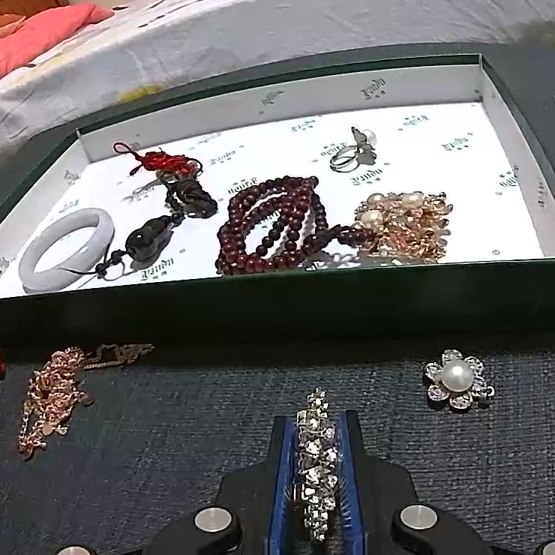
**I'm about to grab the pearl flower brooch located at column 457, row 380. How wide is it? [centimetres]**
1.9

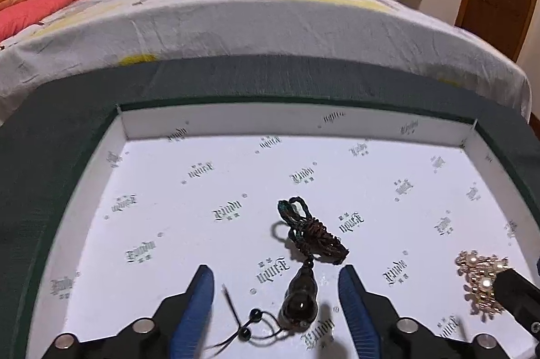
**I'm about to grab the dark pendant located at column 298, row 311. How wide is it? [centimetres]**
1.5

